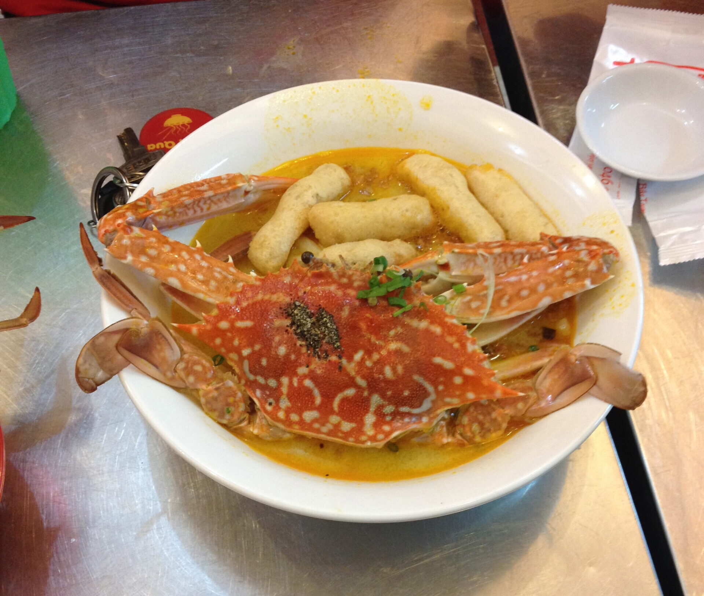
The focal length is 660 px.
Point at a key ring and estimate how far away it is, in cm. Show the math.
Position in the image: (99, 186)
Endpoints: (88, 224), (122, 170)
Size in pixels = √((122 - 88)² + (224 - 170)²) = 64 px
Real size ≈ 3.3 cm
Distance = focal length × real size / size in pixels = 660 × 3.3 / 64 = 34.0 cm
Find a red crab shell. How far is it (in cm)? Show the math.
Position in the image: (360, 366)
Endpoints: (180, 327), (515, 394)
Size in pixels = √((515 - 180)² + (394 - 327)²) = 342 px
Real size ≈ 13.8 cm
Distance = focal length × real size / size in pixels = 660 × 13.8 / 342 = 26.6 cm
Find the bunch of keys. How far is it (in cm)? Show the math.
Position in the image: (121, 176)
Endpoints: (88, 224), (143, 145)
Size in pixels = √((143 - 88)² + (224 - 145)²) = 96 px
Real size ≈ 5.3 cm
Distance = focal length × real size / size in pixels = 660 × 5.3 / 96 = 36.4 cm
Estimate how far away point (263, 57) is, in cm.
44.3
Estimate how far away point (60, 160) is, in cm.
40.3
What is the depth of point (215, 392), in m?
0.273
